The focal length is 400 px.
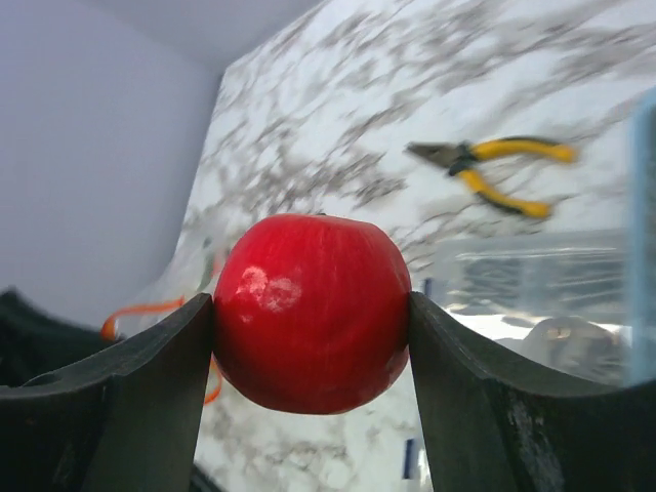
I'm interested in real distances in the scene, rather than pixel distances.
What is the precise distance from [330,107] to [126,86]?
0.489 meters

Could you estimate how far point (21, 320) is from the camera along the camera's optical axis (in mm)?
365

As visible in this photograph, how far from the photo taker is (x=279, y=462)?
1.420 ft

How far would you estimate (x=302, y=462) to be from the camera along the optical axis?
408 mm

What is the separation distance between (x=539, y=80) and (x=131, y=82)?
0.755 metres

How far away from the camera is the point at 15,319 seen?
36.3 centimetres

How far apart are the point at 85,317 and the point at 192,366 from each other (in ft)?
2.508

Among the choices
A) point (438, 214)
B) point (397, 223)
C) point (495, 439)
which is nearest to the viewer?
point (495, 439)

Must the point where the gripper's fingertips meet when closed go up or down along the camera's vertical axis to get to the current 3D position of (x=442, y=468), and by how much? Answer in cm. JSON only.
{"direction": "down", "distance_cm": 3.3}

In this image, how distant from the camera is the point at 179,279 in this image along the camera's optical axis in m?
0.746

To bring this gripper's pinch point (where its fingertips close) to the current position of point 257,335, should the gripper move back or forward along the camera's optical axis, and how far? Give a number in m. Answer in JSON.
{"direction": "back", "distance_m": 0.029}

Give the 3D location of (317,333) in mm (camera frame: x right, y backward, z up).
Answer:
(-4, -119, -25)

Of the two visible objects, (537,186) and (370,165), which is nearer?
(537,186)

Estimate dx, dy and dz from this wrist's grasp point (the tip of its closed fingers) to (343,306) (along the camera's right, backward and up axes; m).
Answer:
(0.010, 0.028, 0.002)

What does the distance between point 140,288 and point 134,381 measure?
806mm

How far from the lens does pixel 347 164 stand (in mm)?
478

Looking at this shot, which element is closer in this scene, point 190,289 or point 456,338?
point 456,338

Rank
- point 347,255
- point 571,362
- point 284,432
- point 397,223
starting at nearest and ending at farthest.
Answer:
point 347,255, point 571,362, point 397,223, point 284,432

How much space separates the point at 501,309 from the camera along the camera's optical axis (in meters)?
0.263

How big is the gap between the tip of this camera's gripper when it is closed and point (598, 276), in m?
0.178

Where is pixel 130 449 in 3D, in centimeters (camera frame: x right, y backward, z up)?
(-3.8, -7.5, -3.8)

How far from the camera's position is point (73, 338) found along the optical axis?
0.384m

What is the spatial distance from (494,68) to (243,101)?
50.7 centimetres

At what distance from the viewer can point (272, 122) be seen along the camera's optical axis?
0.645 meters

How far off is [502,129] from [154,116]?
71.8 centimetres

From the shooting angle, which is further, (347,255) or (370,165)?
(370,165)

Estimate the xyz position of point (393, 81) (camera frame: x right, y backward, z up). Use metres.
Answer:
(0.071, -0.459, 0.191)
